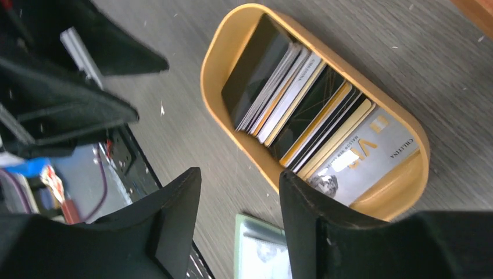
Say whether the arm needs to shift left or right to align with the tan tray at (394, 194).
right
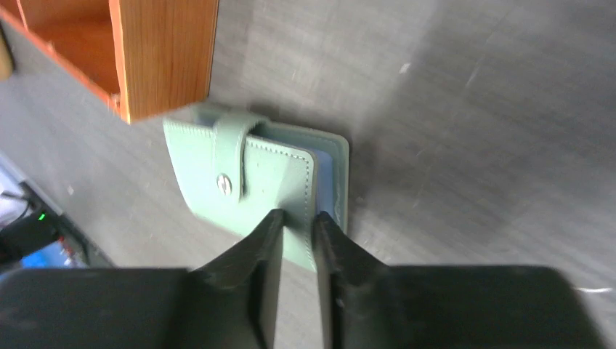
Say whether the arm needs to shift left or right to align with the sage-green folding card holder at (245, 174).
left
